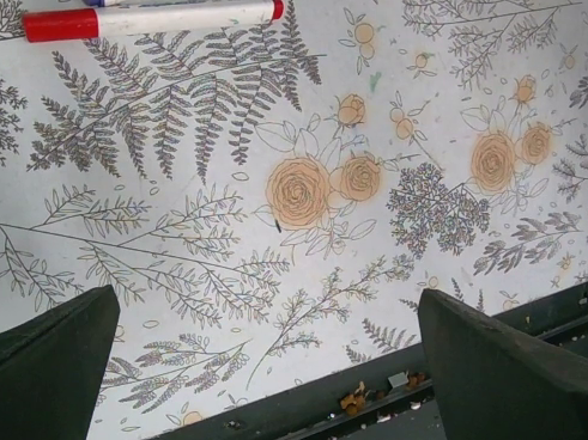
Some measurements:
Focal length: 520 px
Question: the depth at point (159, 194)? Report lengths in centimetres. Use a full sentence.
Answer: Looking through the camera, point (159, 194) is about 25.6 cm away.

Question: Does point (224, 426) lie beyond 70 cm of the camera? (yes/no)
Answer: No.

Question: Report the depth value at the red marker seen at (145, 20). Report lengths in centimetres. Use a full sentence.
Answer: The scene depth at the red marker seen at (145, 20) is 23.6 cm.

Question: From where this photo was taken, how far away is point (483, 109)? Report lengths in centimetres. Use a full sentence.
Answer: Relative to the camera, point (483, 109) sits at a depth of 34.3 cm.

Question: How far apart are point (483, 109) and the red marker seen at (145, 20) in real space, point to point? Report lengths in centimetres. Use a full sentence.
Answer: Going straight from point (483, 109) to the red marker seen at (145, 20) covers 22.0 cm.

Question: What distance separates point (86, 218) from the camera? Report lengths in centimetres. Use a full sentence.
Answer: The distance between the lens and point (86, 218) is 24.2 cm.

Question: How far off is point (323, 182) from whoever took this picture? Report lengths in centimetres. Use a full sentence.
Answer: Looking through the camera, point (323, 182) is about 29.6 cm away.

